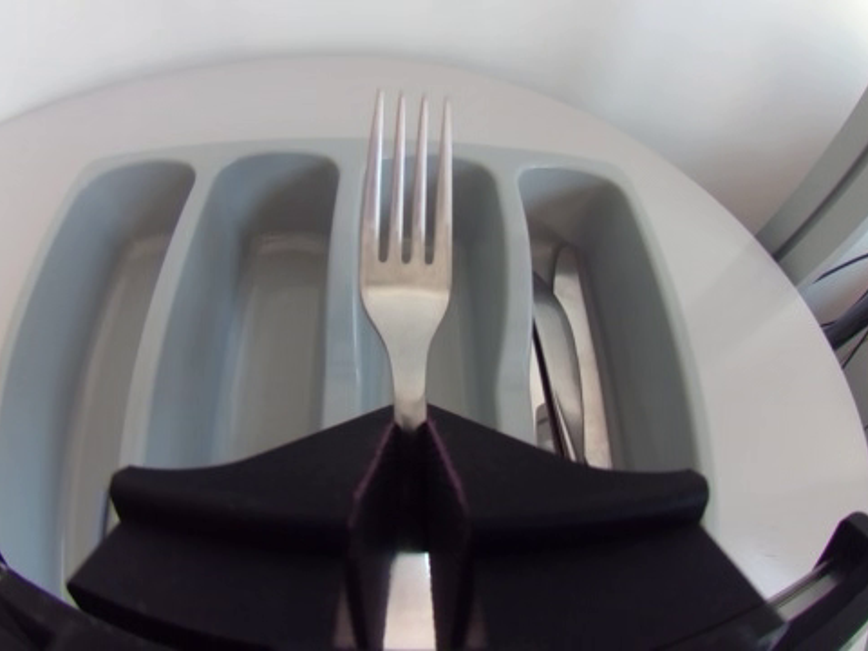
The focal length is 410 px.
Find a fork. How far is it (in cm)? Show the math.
Position in the image: (405, 272)
Edges: (360, 262), (451, 262)
Size in the image = 451 - 360 = 91 px
True size: about 2.0 cm
Distance = focal length * true size / size in the image = 410 * 2.0 / 91 = 9.0 cm
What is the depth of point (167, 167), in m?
0.16
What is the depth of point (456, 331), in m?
0.18
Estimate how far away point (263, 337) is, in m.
0.18
